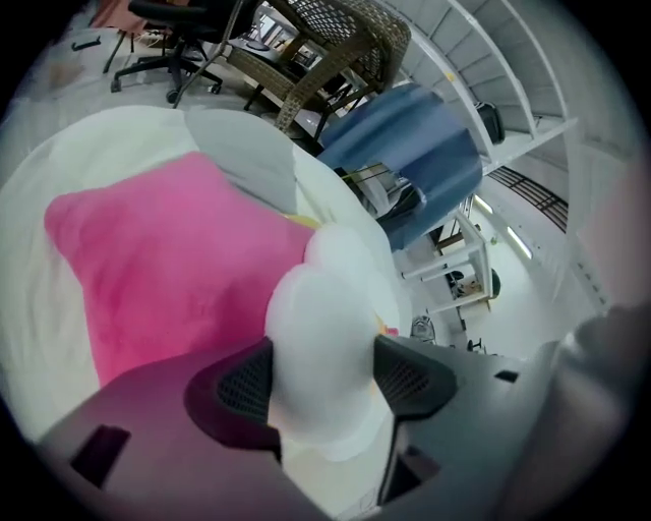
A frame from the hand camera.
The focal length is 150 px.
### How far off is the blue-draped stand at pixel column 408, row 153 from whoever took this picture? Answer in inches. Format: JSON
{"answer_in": 13.2}

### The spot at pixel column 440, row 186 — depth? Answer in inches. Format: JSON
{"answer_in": 14.3}

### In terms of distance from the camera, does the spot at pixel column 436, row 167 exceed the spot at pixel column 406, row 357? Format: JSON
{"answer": true}

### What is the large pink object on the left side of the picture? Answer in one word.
Pillow

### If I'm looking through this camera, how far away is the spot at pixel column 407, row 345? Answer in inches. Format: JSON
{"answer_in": 2.5}

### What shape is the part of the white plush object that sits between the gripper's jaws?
It is a rounded oval, a bit like an egg.

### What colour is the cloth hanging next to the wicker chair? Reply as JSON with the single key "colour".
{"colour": "blue"}

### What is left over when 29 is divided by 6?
A remainder of 5

